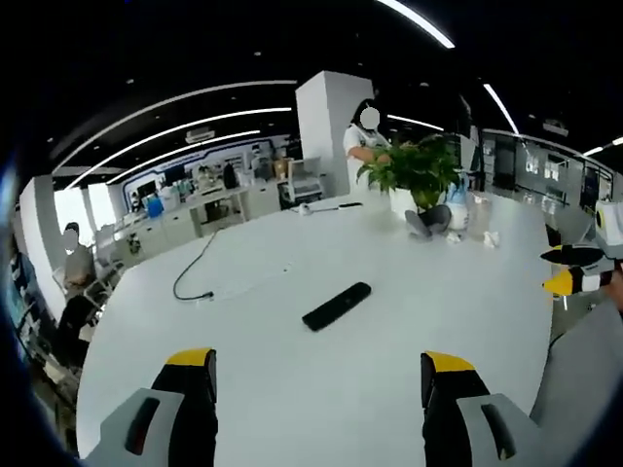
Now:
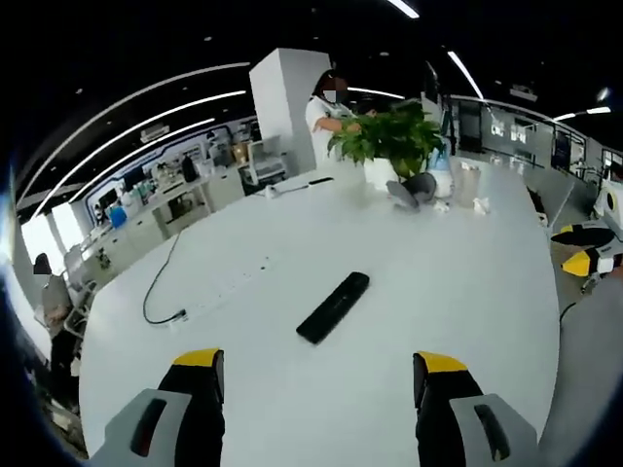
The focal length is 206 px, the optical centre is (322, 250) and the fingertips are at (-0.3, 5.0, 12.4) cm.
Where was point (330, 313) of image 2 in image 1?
[332, 310]
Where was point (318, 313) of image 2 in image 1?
[323, 309]
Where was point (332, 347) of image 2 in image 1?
[329, 337]
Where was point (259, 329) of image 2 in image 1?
[271, 316]
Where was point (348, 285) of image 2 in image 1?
[352, 291]
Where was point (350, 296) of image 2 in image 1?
[353, 300]
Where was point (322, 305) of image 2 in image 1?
[328, 302]
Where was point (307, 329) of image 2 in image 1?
[311, 319]
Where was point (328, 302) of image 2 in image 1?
[333, 301]
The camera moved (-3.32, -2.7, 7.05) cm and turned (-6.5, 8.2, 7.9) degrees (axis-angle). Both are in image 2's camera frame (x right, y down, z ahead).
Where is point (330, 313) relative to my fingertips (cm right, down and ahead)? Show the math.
In image 1: (332, 310)
Lens distortion: small
Corrected for the turn = (332, 310) rotated by (6.5, -8.2, -7.9) degrees = (309, 286)
Shift in y = 286 - 313 = -27 px
Pixels from centre = 286 - 250 = 36 px
Depth = (focal length · move down - pixels from centre · move ahead) / shift = (206 · (-2.7) - 36 · 7.05) / (-27) = (-556.2 - 253.8) / (-27) = -810 / (-27) = 30.0 cm
Right of the camera ≈ 1.2 cm
Down from the camera ≈ 9.5 cm
Offset = (right, down, depth) - fingertips = (1.2, 9.5, 30.0) - (-0.3, 5.0, 12.4) = (1.5, 4.5, 17.6) cm
Would closing now pinch that exact spot? no
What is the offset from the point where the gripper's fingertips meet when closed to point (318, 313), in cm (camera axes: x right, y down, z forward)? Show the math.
In image 1: (323, 309)
Lens distortion: small
Corrected for the turn = (323, 309) rotated by (6.5, -8.2, -7.9) degrees = (300, 286)
Shift in y = 286 - 313 = -27 px
Pixels from centre = 286 - 250 = 36 px
Depth = (focal length · move down - pixels from centre · move ahead) / shift = (206 · (-2.7) - 36 · 7.05) / (-27) = (-556.2 - 253.8) / (-27) = -810 / (-27) = 30.0 cm
Right of the camera ≈ -0.5 cm
Down from the camera ≈ 9.6 cm
Offset = (right, down, depth) - fingertips = (-0.5, 9.6, 30.0) - (-0.3, 5.0, 12.4) = (-0.2, 4.6, 17.6) cm
Would closing now pinch that exact spot? no
